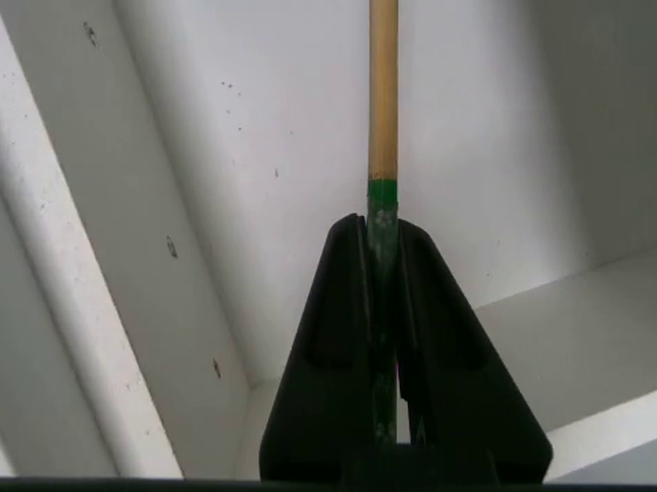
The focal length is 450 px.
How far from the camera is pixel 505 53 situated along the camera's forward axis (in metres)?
0.259

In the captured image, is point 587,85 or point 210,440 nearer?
point 210,440

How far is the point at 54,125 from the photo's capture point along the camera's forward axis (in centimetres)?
14.5

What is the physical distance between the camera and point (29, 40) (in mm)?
147

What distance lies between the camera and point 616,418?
0.160 metres

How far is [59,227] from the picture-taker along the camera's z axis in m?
0.142

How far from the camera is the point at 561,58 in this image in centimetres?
26.0

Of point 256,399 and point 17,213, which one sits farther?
point 256,399

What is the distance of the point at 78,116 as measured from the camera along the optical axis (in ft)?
0.538

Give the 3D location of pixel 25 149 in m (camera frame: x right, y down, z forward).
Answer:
(-0.093, -0.030, 0.138)

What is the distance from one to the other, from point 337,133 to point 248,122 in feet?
0.172

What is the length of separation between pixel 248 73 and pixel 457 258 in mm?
166

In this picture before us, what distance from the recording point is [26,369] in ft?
0.390

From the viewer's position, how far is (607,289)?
244 mm

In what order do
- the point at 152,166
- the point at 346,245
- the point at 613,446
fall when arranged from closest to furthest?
the point at 346,245 < the point at 613,446 < the point at 152,166

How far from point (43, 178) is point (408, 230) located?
11.4cm

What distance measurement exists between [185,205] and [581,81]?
0.250m

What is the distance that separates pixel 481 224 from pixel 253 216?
0.451 ft

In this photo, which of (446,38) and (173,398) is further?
(446,38)

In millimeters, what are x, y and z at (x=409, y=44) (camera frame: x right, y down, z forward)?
(48, -119, 256)

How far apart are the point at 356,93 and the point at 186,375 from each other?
17.5 cm

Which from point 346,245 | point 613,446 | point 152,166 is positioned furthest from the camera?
point 152,166

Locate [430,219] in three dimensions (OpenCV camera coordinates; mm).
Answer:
(61, -16, 261)
